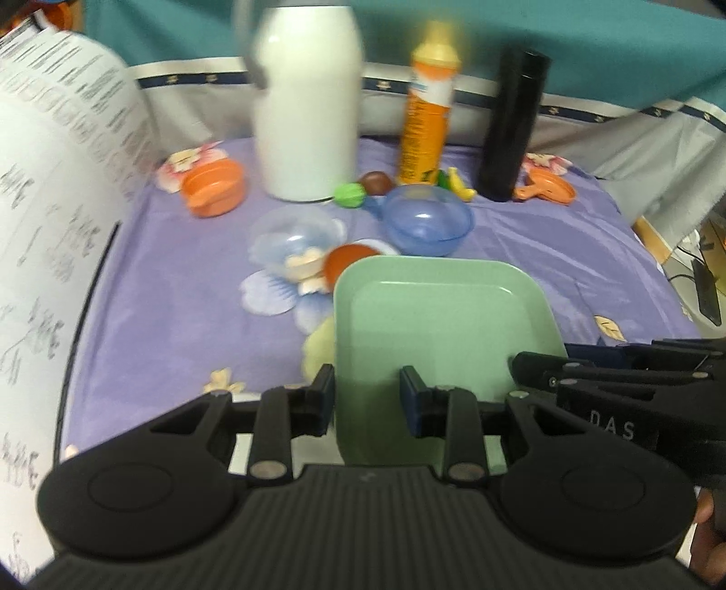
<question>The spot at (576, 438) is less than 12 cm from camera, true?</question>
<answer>yes</answer>
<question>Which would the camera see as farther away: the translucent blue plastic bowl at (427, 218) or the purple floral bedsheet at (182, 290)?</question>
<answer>the translucent blue plastic bowl</answer>
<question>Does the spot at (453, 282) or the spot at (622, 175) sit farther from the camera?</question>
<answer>the spot at (622, 175)</answer>
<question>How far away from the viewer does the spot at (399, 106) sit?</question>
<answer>46.5 cm</answer>
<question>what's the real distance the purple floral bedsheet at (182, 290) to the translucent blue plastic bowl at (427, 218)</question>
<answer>30.7 cm</answer>
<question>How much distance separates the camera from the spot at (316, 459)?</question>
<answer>21.0 cm</answer>
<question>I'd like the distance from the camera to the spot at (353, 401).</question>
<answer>15.9 cm</answer>
